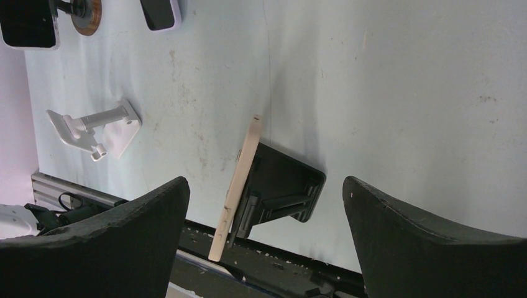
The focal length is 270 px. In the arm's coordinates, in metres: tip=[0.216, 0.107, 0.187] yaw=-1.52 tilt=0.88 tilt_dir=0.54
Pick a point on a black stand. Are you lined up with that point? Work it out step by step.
Black stand: at (284, 183)
Spot straight below the gripper: (345, 145)
Error right in the image ≈ -0.066 m
Error up in the image ≈ -0.048 m
Image right, in the arm's axes = (cos(yaw), sin(yaw)) = (cos(-1.52), sin(-1.52)) = (0.051, -0.999)
Image up, in the arm's axes = (-sin(yaw), cos(yaw)) = (0.999, 0.051)
Move = error right × image right + error up × image up = -0.066 × (0.051, -0.999) + (-0.048) × (0.999, 0.051) = (-0.051, 0.063) m
Target = tip + move = (0.216, 0.107) + (-0.051, 0.063) = (0.165, 0.170) m
Length of the move = √((-0.051)² + 0.063²) = 0.081 m
Lined up (within 0.02 m)? 0.081 ≥ 0.02, so no
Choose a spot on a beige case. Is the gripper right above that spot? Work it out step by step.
Beige case: at (251, 141)
Spot straight below the gripper: (345, 145)
Error right in the image ≈ -0.052 m
Error up in the image ≈ 0.014 m
Image right, in the arm's axes = (cos(yaw), sin(yaw)) = (cos(-1.52), sin(-1.52)) = (0.051, -0.999)
Image up, in the arm's axes = (-sin(yaw), cos(yaw)) = (0.999, 0.051)
Move = error right × image right + error up × image up = -0.052 × (0.051, -0.999) + 0.014 × (0.999, 0.051) = (0.011, 0.053) m
Target = tip + move = (0.216, 0.107) + (0.011, 0.053) = (0.227, 0.160) m
Length of the move = √(0.011² + 0.053²) = 0.054 m
Lined up (within 0.02 m)? 0.054 ≥ 0.02, so no
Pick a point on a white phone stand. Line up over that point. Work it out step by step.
White phone stand: at (119, 119)
Spot straight below the gripper: (345, 145)
Error right in the image ≈ -0.364 m
Error up in the image ≈ 0.030 m
Image right, in the arm's axes = (cos(yaw), sin(yaw)) = (cos(-1.52), sin(-1.52)) = (0.051, -0.999)
Image up, in the arm's axes = (-sin(yaw), cos(yaw)) = (0.999, 0.051)
Move = error right × image right + error up × image up = -0.364 × (0.051, -0.999) + 0.030 × (0.999, 0.051) = (0.011, 0.365) m
Target = tip + move = (0.216, 0.107) + (0.011, 0.365) = (0.227, 0.472) m
Length of the move = √(0.011² + 0.365²) = 0.365 m
Lined up before the move (within 0.02 m)? 0.365 ≥ 0.02, so no
